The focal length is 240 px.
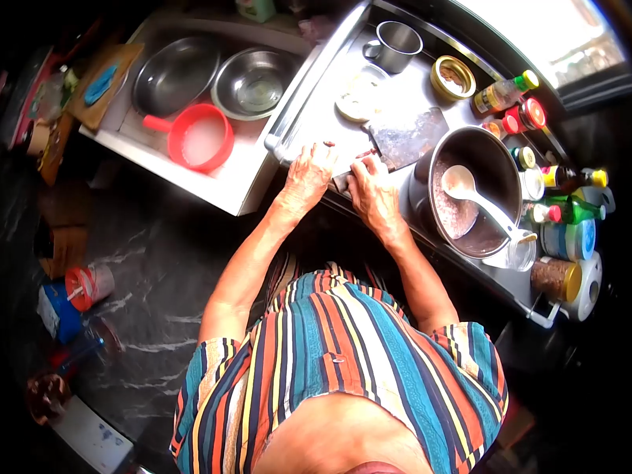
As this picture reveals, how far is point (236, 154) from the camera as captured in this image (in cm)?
68.9

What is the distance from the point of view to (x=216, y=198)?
542 millimetres

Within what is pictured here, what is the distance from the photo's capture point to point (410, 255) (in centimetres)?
36.8

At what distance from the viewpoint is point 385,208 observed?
363 millimetres

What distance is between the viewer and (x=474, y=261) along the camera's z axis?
1.553ft

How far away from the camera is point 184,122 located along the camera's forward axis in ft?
1.984

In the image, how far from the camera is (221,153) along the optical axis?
2.032 feet

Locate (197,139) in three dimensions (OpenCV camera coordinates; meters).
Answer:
(-0.370, -0.308, 0.656)

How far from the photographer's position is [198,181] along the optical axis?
1.936ft

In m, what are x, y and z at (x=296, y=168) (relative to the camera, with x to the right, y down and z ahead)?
(-0.031, -0.108, 0.373)

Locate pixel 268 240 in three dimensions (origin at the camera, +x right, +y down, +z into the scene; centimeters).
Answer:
(-7.0, 0.6, 35.4)

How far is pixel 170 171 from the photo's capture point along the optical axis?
1.830 feet
